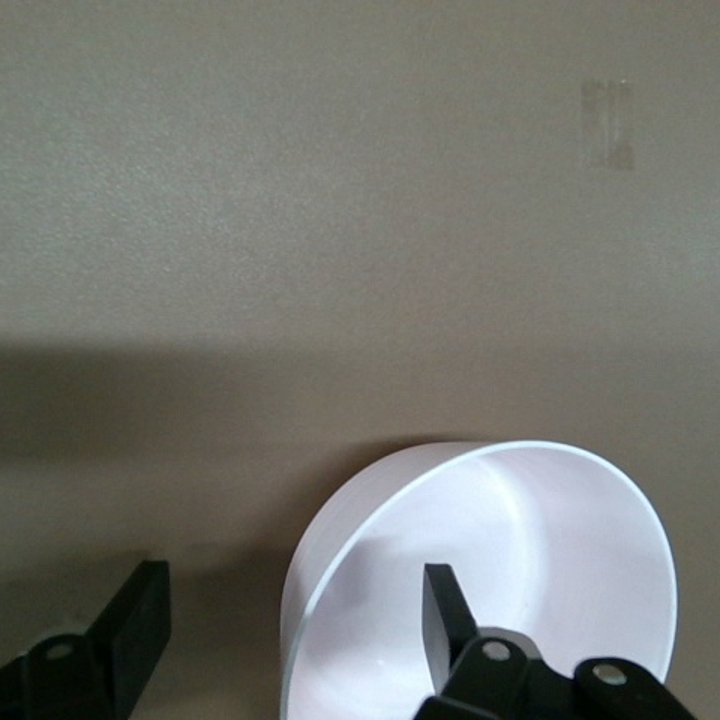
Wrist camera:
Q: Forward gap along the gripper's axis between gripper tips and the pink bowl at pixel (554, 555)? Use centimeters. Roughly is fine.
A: Roughly 3 centimeters.
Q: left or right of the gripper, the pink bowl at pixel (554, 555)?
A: Right.
